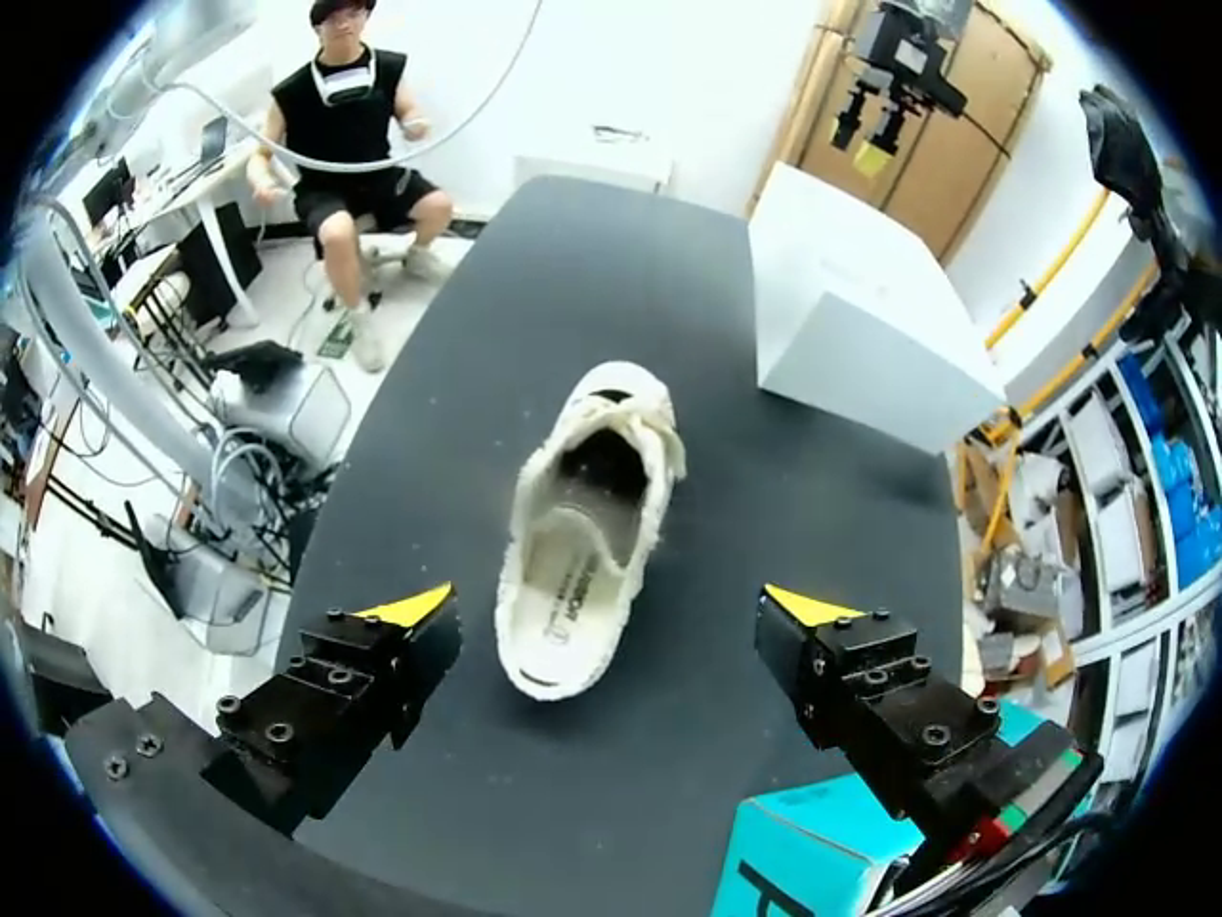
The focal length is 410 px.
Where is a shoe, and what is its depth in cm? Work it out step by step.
Position in the image: (592, 497)
Edge pixels: (515, 503), (648, 555)
Apparent size = sqrt((648 - 515)^2 + (555 - 503)^2) = 143 px
Actual size ≈ 8.2 cm
Depth = focal length * actual size / apparent size = 410 * 8.2 / 143 = 23.5 cm
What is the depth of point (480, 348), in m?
0.38
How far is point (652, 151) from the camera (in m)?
1.04
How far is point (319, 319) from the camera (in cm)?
128.0
